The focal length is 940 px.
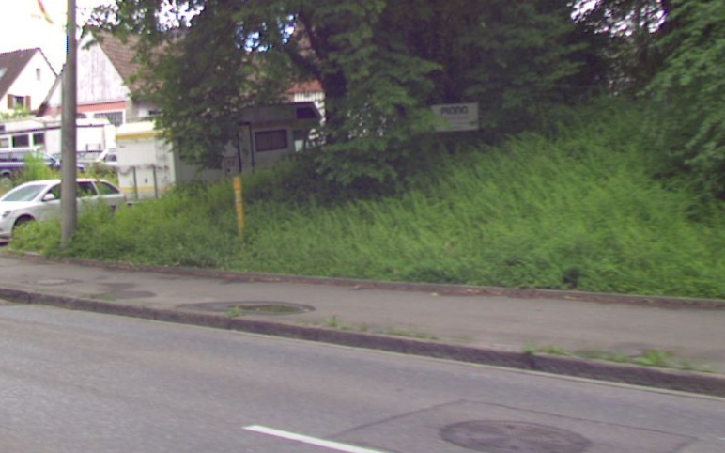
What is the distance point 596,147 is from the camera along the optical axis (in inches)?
635

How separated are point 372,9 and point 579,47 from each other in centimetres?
419

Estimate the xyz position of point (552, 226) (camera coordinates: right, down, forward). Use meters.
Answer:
(2.46, -0.02, 12.70)

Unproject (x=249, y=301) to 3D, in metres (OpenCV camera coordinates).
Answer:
(-1.39, 0.88, 11.45)

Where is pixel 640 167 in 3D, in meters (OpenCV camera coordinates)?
(4.20, -0.90, 14.88)

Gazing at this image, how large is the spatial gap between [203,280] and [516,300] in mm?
5006

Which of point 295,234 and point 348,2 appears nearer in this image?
point 348,2

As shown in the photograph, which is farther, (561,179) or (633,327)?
(561,179)

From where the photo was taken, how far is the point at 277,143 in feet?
92.6

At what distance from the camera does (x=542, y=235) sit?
13.0 meters

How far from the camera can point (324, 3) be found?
1491cm

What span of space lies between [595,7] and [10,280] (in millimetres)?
21826

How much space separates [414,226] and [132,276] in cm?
448

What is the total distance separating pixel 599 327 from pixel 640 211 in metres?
4.45

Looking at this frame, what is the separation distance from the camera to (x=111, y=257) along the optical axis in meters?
16.4

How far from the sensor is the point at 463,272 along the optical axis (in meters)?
12.6

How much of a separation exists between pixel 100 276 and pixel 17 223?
290 inches

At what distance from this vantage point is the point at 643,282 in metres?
11.5

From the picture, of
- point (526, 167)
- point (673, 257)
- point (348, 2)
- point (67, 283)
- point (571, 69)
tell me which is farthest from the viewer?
point (571, 69)

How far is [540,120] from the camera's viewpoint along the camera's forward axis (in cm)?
1886

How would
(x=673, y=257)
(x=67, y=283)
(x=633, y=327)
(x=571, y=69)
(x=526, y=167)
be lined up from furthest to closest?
(x=571, y=69)
(x=526, y=167)
(x=67, y=283)
(x=673, y=257)
(x=633, y=327)

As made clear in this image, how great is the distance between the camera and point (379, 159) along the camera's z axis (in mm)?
15626

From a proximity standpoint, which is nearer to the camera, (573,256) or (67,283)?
(573,256)
